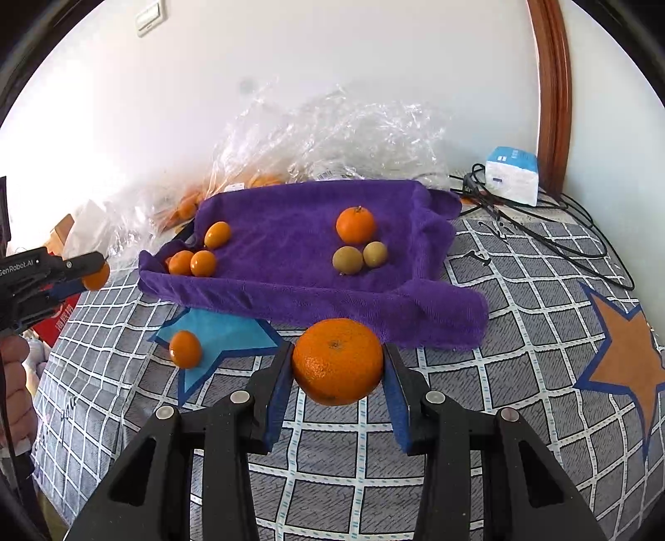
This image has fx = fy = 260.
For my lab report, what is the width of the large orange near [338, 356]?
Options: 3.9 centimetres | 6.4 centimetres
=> 3.9 centimetres
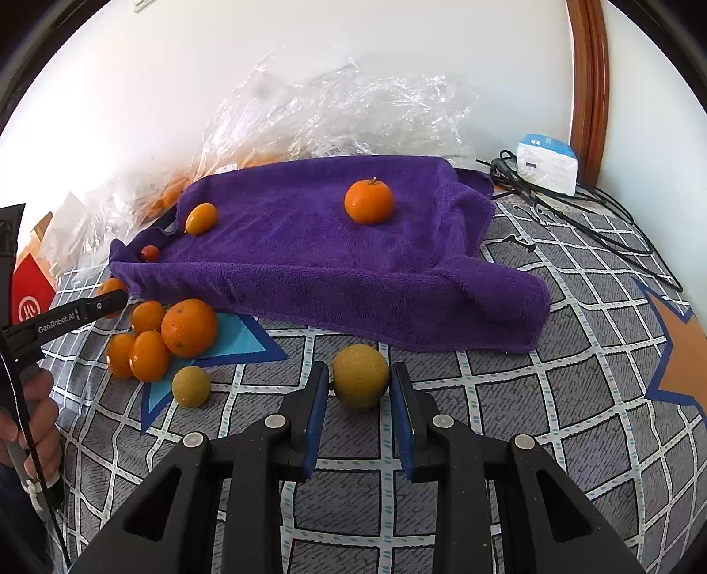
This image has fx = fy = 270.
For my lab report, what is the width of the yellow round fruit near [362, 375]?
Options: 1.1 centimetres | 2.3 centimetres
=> 2.3 centimetres
